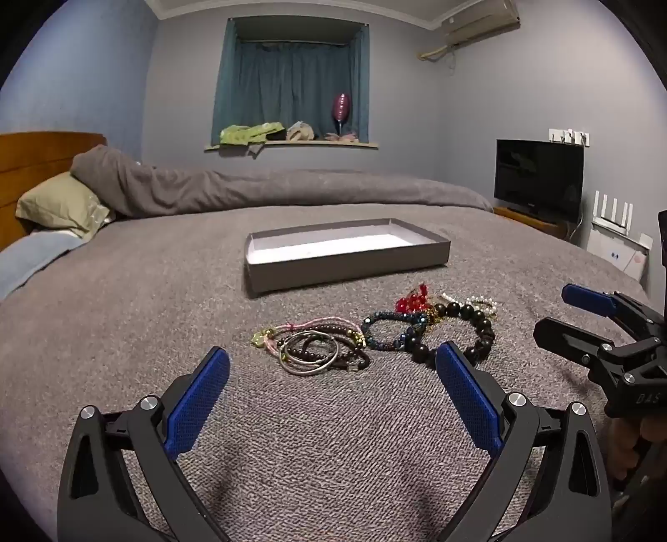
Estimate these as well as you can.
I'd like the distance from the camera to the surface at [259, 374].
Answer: The surface at [259, 374] is at a depth of 18.5 centimetres.
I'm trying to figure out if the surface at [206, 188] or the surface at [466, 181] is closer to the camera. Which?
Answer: The surface at [206, 188] and the surface at [466, 181] differ in depth, and the closer of them is the surface at [206, 188].
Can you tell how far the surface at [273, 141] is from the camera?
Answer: The distance from the camera to the surface at [273, 141] is 204.4 centimetres.
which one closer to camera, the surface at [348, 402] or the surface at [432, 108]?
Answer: From the camera's viewpoint, the closer of the surface at [348, 402] and the surface at [432, 108] is the surface at [348, 402].
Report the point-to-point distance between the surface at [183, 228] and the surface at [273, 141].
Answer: The Euclidean distance from the surface at [183, 228] to the surface at [273, 141] measures 177.1 centimetres.
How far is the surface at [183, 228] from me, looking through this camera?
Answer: Measured from the camera, the surface at [183, 228] is 63.8 centimetres away.
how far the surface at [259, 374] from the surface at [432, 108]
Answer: The 3D distance between the surface at [259, 374] and the surface at [432, 108] comes to 295.6 centimetres.
